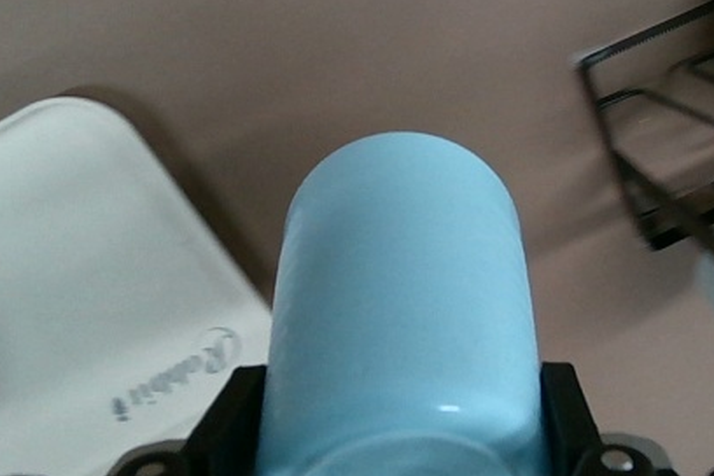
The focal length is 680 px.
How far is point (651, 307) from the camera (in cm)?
44.4
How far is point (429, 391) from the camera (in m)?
0.122
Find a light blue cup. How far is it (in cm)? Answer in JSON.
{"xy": [401, 436], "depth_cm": 11.9}
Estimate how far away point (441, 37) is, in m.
0.365
